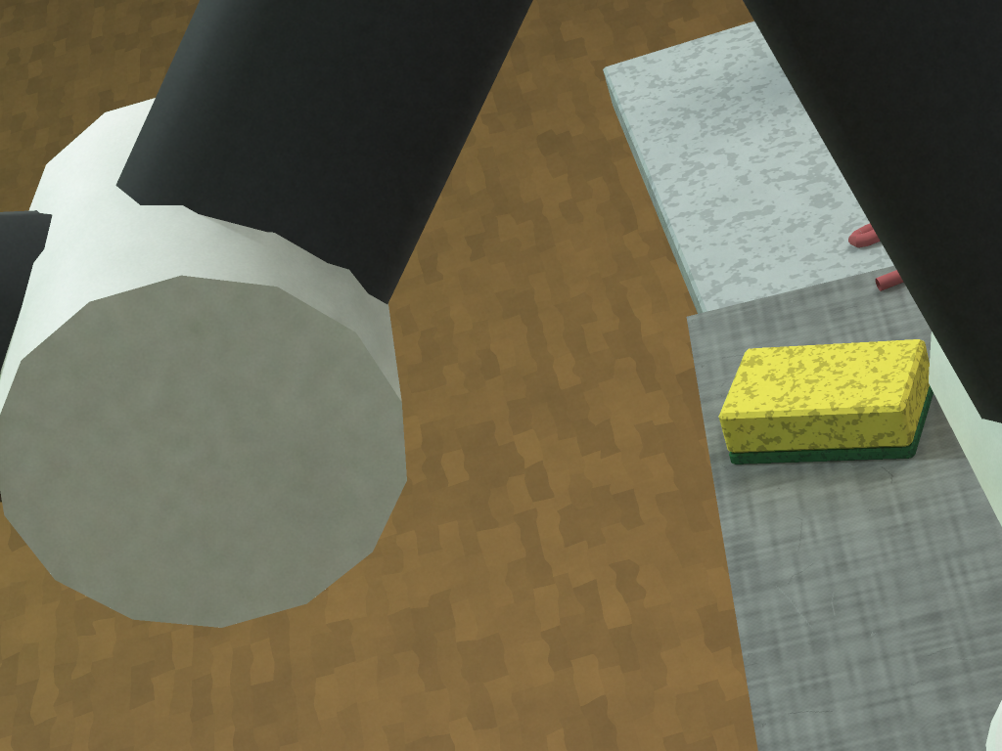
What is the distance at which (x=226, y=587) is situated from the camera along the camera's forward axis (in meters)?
0.63

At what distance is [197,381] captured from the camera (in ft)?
1.98

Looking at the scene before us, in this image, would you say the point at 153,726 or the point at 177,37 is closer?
the point at 153,726

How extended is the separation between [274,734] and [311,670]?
0.294ft

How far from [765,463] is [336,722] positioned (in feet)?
3.95

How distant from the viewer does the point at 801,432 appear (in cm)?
109.5

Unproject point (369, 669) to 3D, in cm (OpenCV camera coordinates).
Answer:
(-12.3, 27.5, 230.6)

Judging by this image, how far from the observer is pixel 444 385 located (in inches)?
106.37

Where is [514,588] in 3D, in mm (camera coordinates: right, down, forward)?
(13, 203, 2352)

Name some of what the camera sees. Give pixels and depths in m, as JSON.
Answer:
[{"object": "sponge", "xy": [828, 403], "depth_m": 1.089}]

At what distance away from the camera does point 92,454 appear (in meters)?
0.61

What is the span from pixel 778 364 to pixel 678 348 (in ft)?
4.95

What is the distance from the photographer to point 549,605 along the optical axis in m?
2.31

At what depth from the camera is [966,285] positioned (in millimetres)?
717

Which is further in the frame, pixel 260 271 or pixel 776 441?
pixel 776 441

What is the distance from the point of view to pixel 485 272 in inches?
113.92

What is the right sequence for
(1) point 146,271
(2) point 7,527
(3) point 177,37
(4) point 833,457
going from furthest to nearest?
(3) point 177,37 → (2) point 7,527 → (4) point 833,457 → (1) point 146,271

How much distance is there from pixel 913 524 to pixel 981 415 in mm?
282
